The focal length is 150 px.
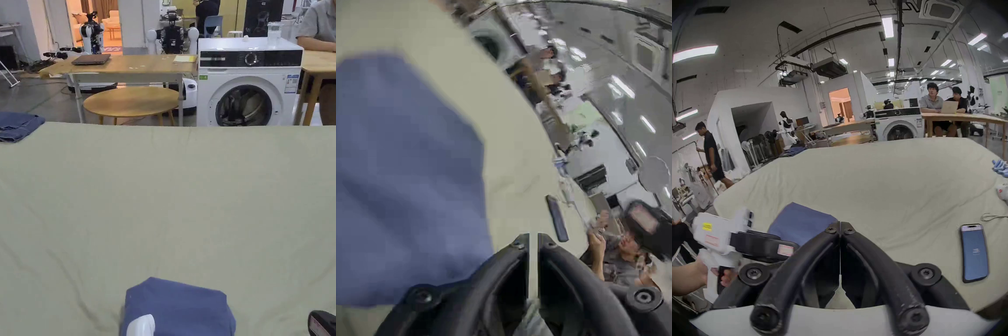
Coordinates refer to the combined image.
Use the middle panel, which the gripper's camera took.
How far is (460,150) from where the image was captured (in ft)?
0.736

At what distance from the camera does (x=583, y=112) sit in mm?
4838

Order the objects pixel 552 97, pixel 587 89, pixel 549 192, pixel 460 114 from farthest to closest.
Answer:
pixel 587 89, pixel 552 97, pixel 549 192, pixel 460 114

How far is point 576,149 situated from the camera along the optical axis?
158.90 inches

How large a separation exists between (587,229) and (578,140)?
12.370 feet

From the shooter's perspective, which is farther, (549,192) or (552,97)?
(552,97)

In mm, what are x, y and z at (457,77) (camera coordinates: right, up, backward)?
(-121, 213, -320)

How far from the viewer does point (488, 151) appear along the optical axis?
0.980ft

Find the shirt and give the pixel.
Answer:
[384, 178]

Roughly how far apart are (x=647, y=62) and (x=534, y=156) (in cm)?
389.3

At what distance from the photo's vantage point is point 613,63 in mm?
4604

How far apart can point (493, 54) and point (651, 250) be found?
1656 mm

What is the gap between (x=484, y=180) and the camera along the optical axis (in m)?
0.248

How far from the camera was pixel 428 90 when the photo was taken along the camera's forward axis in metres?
0.213

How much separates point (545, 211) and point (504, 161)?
0.182 metres

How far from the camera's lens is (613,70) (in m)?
4.904

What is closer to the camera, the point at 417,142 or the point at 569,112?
the point at 417,142

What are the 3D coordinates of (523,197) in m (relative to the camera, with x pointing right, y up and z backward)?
(0.043, -0.065, -0.334)
